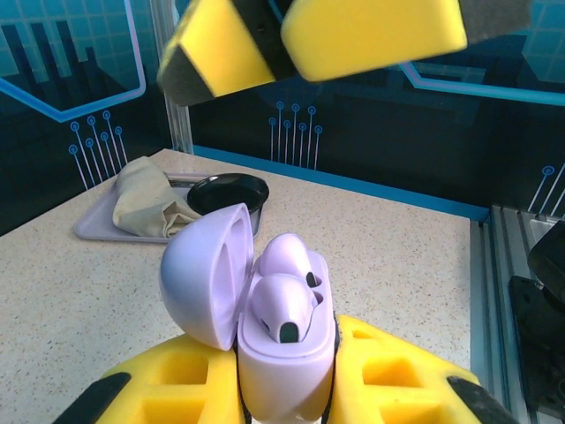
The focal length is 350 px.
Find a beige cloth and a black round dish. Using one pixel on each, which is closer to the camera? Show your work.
Beige cloth: pixel (150, 209), depth ≈ 53.9 cm
Black round dish: pixel (222, 190), depth ≈ 66.0 cm
Comparison: 53.9 < 66.0
Answer: beige cloth
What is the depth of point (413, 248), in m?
0.55
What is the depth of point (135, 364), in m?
0.06
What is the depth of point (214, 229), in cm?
7.1
